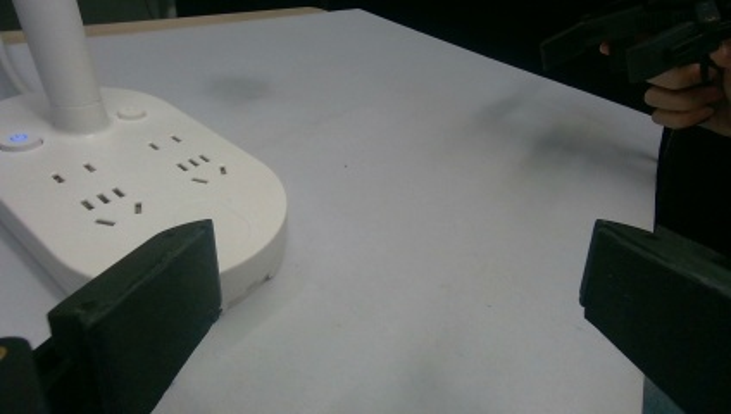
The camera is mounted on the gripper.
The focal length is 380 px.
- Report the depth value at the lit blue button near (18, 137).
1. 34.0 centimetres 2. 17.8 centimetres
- 2
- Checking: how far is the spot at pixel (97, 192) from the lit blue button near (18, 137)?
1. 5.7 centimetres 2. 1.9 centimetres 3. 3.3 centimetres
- 1
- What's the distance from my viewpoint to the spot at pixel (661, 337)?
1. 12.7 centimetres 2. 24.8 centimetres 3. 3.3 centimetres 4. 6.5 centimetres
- 4
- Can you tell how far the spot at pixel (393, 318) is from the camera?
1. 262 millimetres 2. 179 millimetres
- 2
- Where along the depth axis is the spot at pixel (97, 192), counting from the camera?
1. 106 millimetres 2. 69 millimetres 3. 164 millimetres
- 3
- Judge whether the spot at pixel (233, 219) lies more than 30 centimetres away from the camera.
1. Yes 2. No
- 2
